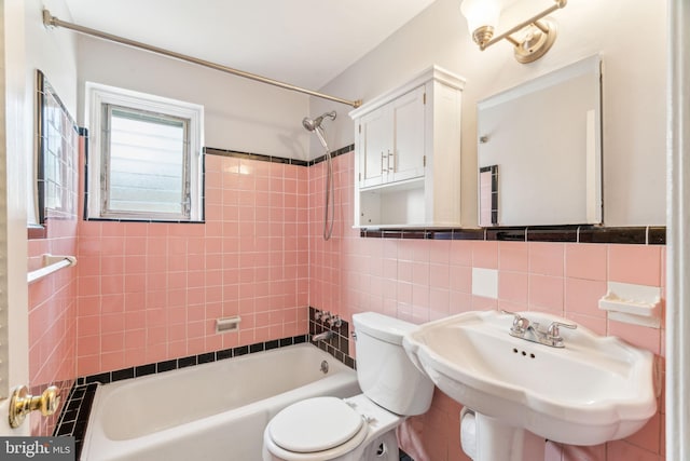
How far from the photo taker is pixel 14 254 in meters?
0.52

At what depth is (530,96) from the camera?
119 centimetres

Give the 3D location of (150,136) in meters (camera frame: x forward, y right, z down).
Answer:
(2.12, -1.30, -0.63)

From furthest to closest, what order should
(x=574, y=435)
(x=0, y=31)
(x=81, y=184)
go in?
(x=81, y=184) → (x=574, y=435) → (x=0, y=31)

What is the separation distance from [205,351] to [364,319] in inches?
48.4

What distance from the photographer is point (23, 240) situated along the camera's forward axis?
0.56 metres

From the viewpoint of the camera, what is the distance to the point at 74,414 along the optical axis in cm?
158

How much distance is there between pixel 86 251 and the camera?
72.2 inches

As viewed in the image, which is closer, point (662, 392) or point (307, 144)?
point (662, 392)

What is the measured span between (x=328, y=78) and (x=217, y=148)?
3.14 ft

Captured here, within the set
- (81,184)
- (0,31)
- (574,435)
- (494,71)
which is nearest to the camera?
(0,31)

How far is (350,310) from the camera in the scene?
213 centimetres

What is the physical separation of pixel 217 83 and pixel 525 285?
2.25 m

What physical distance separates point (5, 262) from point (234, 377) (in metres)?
2.00

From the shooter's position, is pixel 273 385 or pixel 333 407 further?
pixel 273 385

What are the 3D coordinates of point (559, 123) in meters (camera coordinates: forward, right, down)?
(1.11, 0.75, -0.37)

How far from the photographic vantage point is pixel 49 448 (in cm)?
56

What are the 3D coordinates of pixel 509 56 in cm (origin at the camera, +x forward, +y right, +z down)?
(127, 66, -69)

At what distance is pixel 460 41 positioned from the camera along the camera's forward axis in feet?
4.75

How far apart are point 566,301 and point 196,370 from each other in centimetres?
214

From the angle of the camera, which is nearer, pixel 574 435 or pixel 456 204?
pixel 574 435

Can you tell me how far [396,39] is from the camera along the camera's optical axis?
1.81 metres

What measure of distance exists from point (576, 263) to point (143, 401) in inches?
92.9
